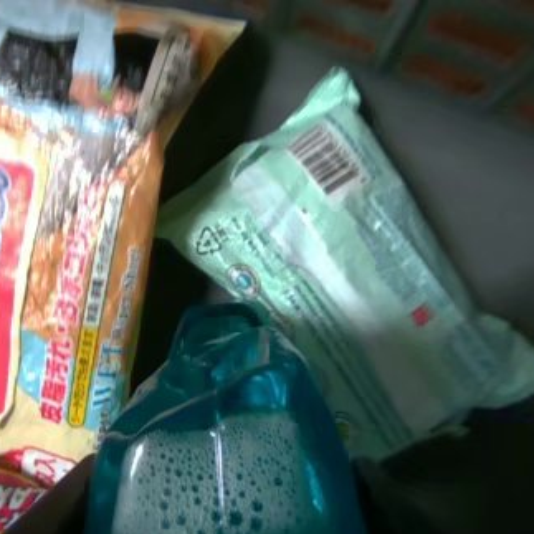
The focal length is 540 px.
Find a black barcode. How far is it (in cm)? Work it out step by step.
Location: (328, 162)
Edges: (305, 133), (346, 185)
Apparent size = sqrt((346 - 305)^2 + (185 - 133)^2) = 66 px
True size: about 2.2 cm
Depth = focal length * true size / apparent size = 540 * 2.2 / 66 = 18.0 cm
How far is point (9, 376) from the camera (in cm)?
17.3
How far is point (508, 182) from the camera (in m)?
0.18
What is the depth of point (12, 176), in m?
0.16
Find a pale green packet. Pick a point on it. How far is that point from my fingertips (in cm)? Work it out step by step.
Where the fingertips would meet: pixel (215, 488), depth: about 9.5 cm
Pale green packet: pixel (300, 225), depth: about 17.2 cm
Forward = object depth - fingertip depth = 17.2 - 9.5 = 7.7 cm
Right of the fingertips: about 2.6 cm
Down from the fingertips: about -5.7 cm
Straight-line distance = sqrt(forward^2 + right^2 + down^2) = sqrt(7.7^2 + 2.6^2 + (-5.7)^2) = 9.9 cm
